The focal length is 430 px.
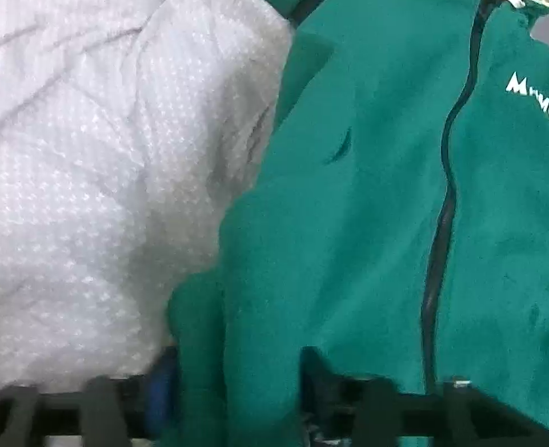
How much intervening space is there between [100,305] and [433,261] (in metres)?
0.211

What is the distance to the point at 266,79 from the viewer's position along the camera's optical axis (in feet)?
1.027

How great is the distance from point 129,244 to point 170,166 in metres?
0.056

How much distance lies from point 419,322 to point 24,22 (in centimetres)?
32.4

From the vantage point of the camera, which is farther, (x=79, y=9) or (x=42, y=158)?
(x=79, y=9)

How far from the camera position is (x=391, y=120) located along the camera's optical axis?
29.0 cm

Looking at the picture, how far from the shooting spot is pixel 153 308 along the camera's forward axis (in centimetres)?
21.2

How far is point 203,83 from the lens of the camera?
0.282m

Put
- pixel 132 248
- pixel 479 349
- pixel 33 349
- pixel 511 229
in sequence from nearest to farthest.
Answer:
pixel 33 349 → pixel 132 248 → pixel 479 349 → pixel 511 229

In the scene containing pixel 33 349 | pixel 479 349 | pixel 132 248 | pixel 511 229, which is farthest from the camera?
pixel 511 229

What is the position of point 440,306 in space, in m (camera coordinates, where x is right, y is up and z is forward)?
(0.112, -0.053, 0.269)

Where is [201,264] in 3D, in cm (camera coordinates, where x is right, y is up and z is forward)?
(-4.0, -2.3, 23.7)

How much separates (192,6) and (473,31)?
1.021ft

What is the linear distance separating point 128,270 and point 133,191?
0.045 meters

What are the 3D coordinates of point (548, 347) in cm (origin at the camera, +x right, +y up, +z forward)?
(25.1, -10.4, 32.0)

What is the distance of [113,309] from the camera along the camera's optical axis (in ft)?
0.655

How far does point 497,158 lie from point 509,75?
13.4cm

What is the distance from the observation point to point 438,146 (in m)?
0.311

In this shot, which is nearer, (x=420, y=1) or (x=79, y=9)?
(x=79, y=9)

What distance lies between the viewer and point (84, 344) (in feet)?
0.614

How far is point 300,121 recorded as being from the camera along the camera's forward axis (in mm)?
192

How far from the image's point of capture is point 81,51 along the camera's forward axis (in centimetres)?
24.1
